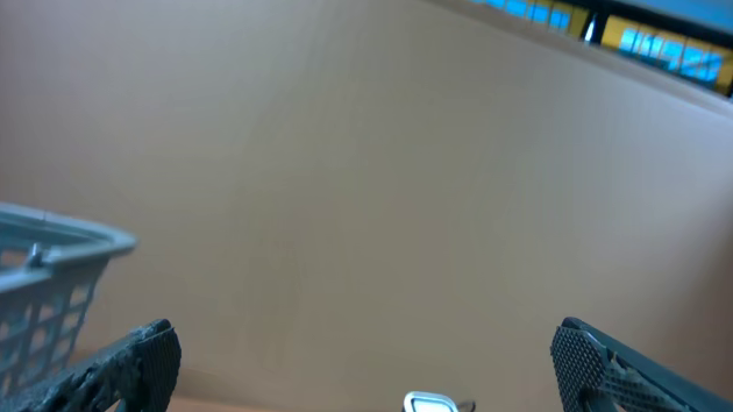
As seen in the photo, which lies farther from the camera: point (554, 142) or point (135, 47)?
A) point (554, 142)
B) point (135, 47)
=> A)
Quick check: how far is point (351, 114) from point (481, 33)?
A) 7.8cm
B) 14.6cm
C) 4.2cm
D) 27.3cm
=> D)
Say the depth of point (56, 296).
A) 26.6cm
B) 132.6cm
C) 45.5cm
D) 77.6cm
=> A)
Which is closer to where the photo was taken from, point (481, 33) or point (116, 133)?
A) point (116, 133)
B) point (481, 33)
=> A)
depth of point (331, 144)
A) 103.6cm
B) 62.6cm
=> B)
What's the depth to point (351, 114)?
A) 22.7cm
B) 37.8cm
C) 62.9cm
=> C)
